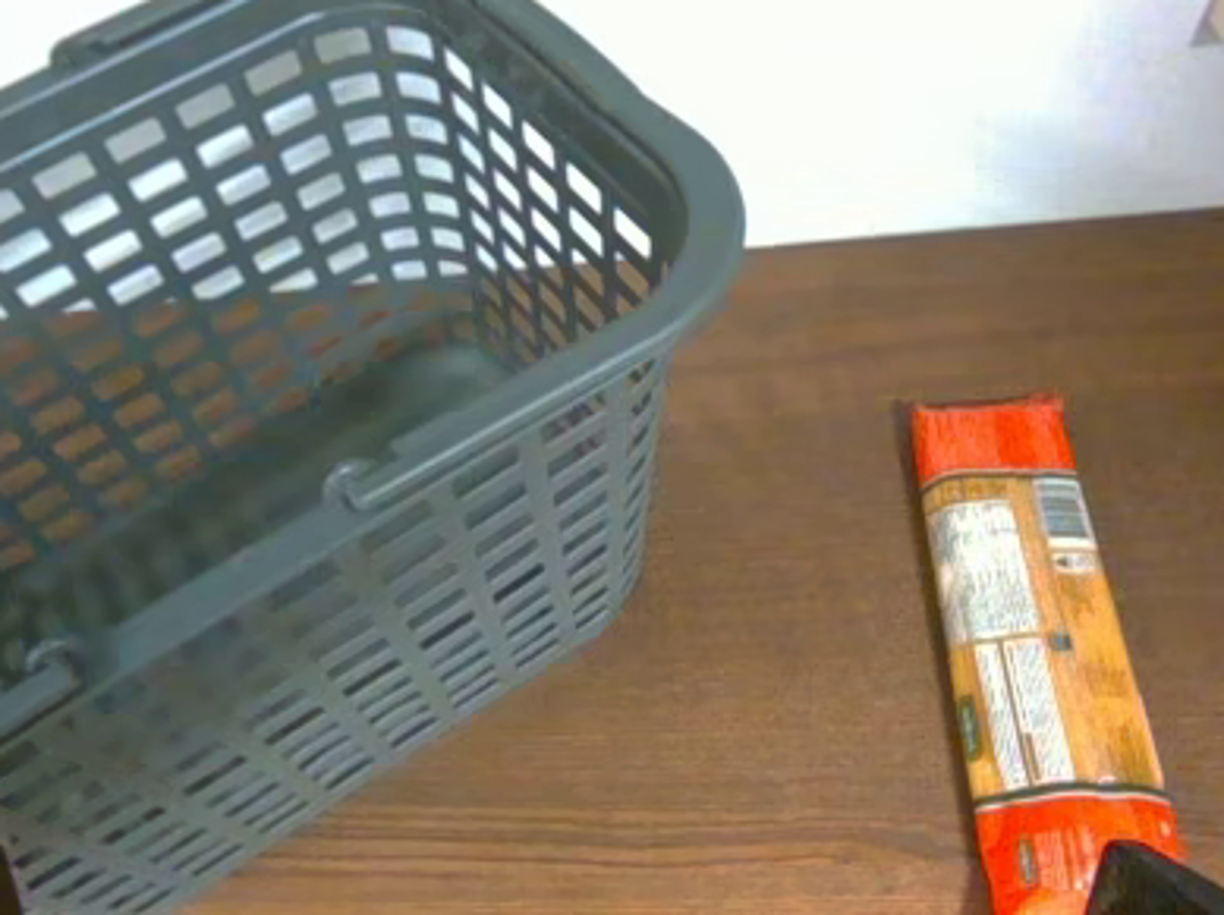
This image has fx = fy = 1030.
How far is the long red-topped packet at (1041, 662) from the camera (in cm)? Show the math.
Real size: about 8.6 cm
Opposite edges: (951, 676), (1125, 650)
Size in the image = sqrt((1125 - 951)^2 + (676 - 650)^2) = 176 px
Depth = focal length * real size / size in the image = 1030 * 8.6 / 176 = 50.3 cm
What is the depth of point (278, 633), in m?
0.337
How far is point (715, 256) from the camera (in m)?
0.332
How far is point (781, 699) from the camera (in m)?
0.543
